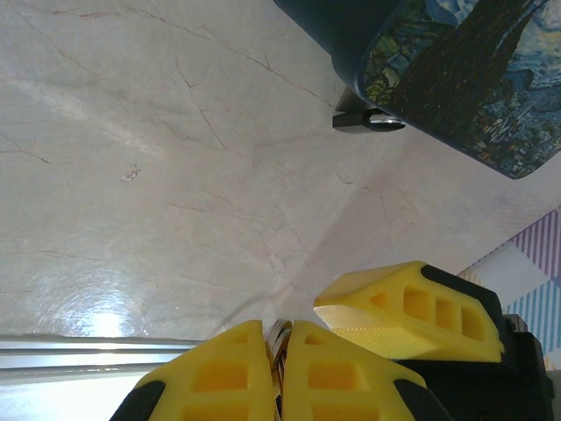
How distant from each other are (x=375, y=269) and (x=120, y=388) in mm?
380

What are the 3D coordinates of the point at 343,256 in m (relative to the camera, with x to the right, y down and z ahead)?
(0.071, 0.047, 0.364)

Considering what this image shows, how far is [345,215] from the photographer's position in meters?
0.30

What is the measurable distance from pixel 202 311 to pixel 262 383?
0.938ft

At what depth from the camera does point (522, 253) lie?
62.1cm

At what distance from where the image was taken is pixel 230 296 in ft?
1.09

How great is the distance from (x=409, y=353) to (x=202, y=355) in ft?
0.28

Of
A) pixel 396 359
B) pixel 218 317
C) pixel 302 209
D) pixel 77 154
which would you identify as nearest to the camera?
pixel 396 359

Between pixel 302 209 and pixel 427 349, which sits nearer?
pixel 427 349

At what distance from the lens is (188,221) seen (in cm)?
22.9

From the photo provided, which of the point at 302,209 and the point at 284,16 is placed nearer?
the point at 284,16

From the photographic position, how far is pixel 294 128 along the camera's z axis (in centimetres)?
20.6

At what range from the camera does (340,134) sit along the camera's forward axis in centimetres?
22.6

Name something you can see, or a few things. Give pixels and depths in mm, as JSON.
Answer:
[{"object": "padlock", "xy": [369, 118], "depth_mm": 184}, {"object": "tin", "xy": [465, 79], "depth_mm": 118}]

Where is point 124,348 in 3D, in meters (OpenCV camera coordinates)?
(-0.143, 0.130, 0.325)

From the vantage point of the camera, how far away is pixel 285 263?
1.068 ft

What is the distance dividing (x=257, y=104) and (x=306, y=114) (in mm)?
33

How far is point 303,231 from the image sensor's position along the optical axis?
0.972ft
